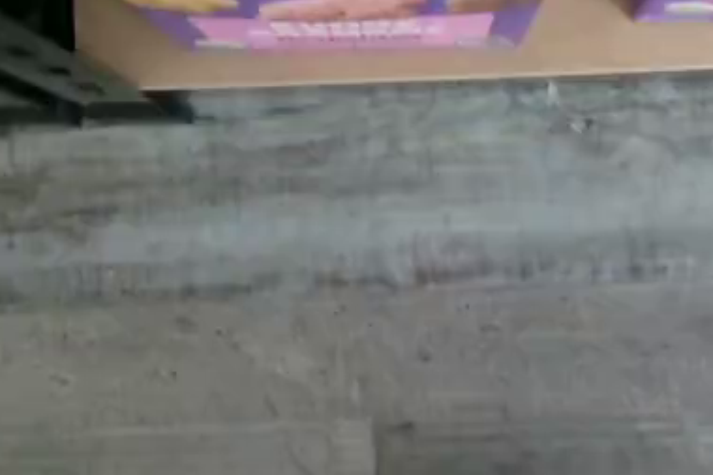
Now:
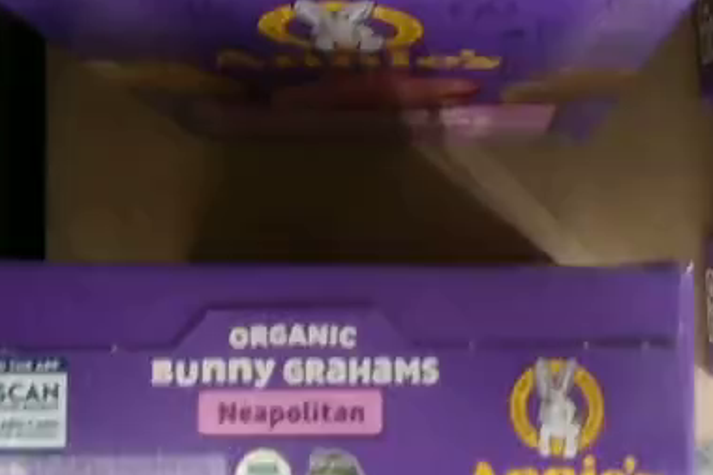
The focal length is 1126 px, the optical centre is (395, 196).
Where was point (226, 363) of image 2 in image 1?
out of view
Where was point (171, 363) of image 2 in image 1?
out of view
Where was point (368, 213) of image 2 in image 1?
out of view
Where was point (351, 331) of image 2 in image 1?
out of view
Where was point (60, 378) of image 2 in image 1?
out of view
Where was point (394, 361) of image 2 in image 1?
out of view
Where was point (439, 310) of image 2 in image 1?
out of view
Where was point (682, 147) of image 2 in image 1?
out of view
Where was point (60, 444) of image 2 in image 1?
out of view
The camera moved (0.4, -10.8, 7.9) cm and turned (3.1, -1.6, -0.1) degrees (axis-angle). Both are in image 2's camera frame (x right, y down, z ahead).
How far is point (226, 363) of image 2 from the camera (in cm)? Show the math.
Same point in image 1: out of view, so can't triangulate
Depth: about 19.4 cm
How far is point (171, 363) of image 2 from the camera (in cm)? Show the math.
Same point in image 1: out of view, so can't triangulate
Depth: about 19.5 cm
